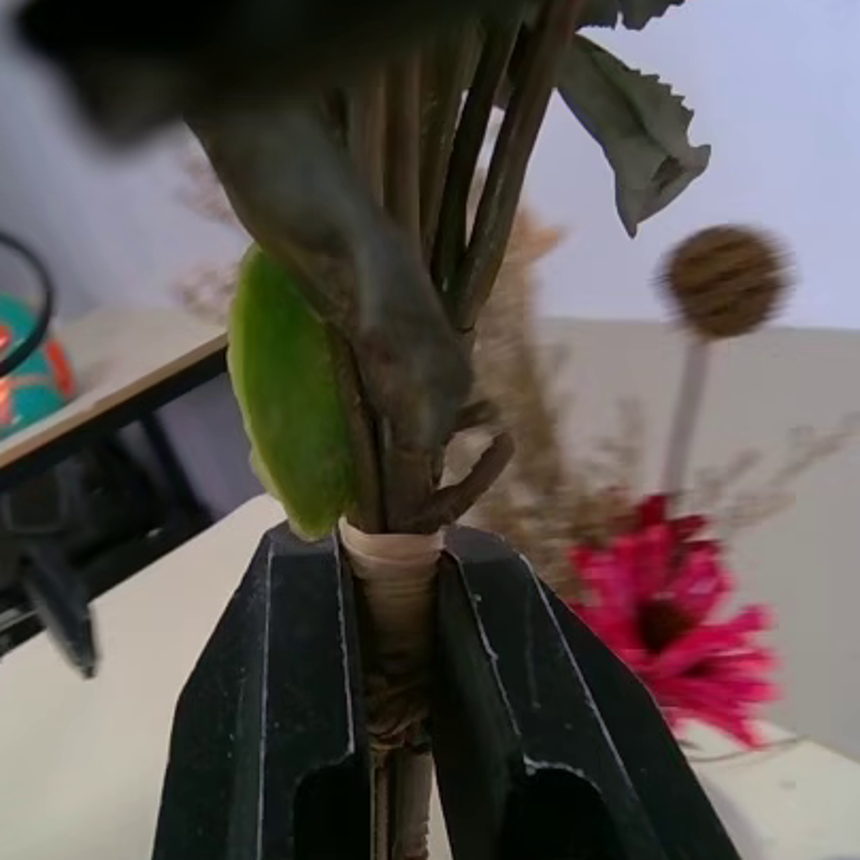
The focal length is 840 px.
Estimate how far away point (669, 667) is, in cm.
19.2
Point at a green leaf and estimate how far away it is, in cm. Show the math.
Pixel: (284, 377)
Opposite edges: (254, 247), (319, 536)
Span in pixels = √((319 − 254)² + (536 − 247)²) = 296 px
Physical span ≈ 2.7 cm
Distance = focal length × physical span ÷ span in pixels = 840 × 2.7 ÷ 296 = 7.7 cm
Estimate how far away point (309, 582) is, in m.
0.08
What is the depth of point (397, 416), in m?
0.07
